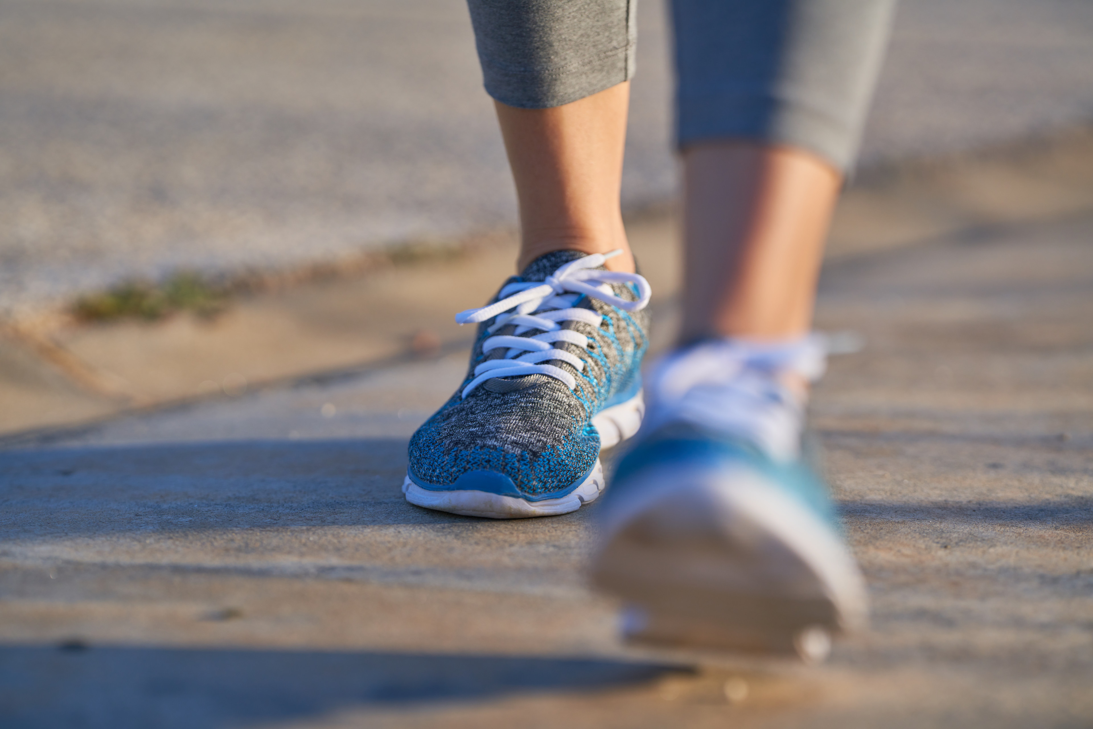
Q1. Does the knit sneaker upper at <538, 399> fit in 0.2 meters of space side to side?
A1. yes

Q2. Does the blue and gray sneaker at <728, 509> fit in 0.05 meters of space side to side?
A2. no

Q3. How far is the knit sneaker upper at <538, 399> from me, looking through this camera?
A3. 80.7 centimeters from the camera.

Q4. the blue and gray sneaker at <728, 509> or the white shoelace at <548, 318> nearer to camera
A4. The blue and gray sneaker sits closer.

